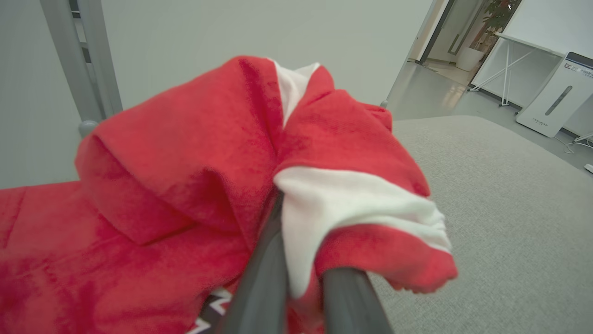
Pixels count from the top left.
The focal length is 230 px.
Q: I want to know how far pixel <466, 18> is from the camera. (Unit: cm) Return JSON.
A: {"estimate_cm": 325.4}
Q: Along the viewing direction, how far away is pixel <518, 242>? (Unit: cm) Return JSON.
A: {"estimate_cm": 24.9}
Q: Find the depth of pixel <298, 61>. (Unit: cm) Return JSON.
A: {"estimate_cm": 62.6}
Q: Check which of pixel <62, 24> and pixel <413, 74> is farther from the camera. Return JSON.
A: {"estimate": "pixel <413, 74>"}
